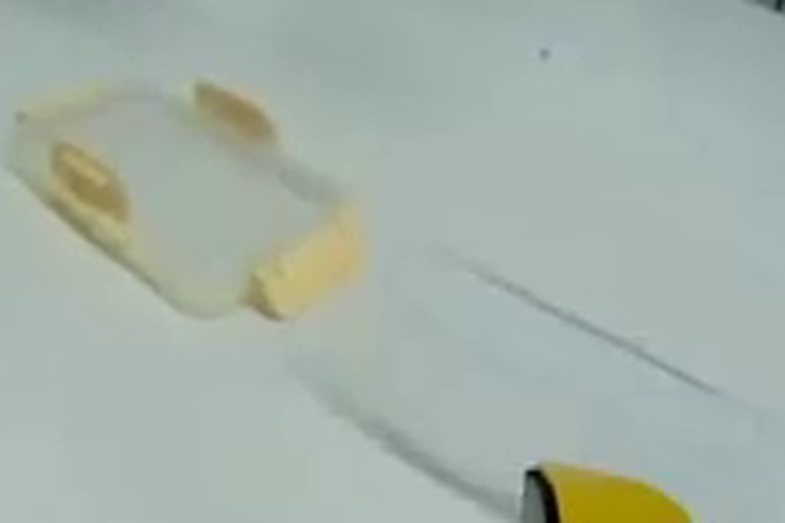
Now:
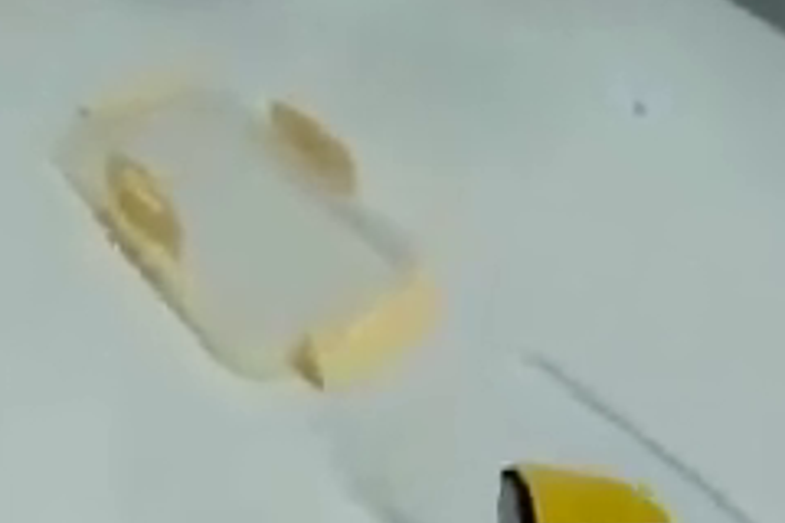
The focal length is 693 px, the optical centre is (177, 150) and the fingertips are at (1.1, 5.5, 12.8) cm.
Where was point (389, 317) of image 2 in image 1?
[329, 252]
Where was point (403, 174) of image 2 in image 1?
[330, 135]
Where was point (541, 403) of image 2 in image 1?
[494, 311]
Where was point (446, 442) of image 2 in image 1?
[410, 354]
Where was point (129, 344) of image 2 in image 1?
[90, 302]
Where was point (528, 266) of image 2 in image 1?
[458, 197]
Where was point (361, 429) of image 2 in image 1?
[320, 350]
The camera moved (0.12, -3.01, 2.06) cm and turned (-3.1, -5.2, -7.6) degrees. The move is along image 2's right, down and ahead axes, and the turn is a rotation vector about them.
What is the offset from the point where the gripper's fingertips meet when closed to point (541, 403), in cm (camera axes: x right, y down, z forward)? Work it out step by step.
Match in image 1: (494, 311)
Lens distortion: too large to triangulate
Estimated depth ≈ 24.0 cm
Right of the camera ≈ 14.8 cm
Down from the camera ≈ 10.3 cm
From the fingertips = (right, down, depth) − fingertips = (14.8, 10.3, 24.0) − (1.1, 5.5, 12.8) = (13.7, 4.8, 11.2) cm
Between the fingers? no
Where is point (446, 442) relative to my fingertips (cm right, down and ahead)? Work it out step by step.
Match in image 1: (410, 354)
Lens distortion: too large to triangulate
Estimated depth ≈ 22.6 cm
Right of the camera ≈ 9.9 cm
Down from the camera ≈ 10.8 cm
From the fingertips = (right, down, depth) − fingertips = (9.9, 10.8, 22.6) − (1.1, 5.5, 12.8) = (8.8, 5.3, 9.8) cm
Between the fingers? no
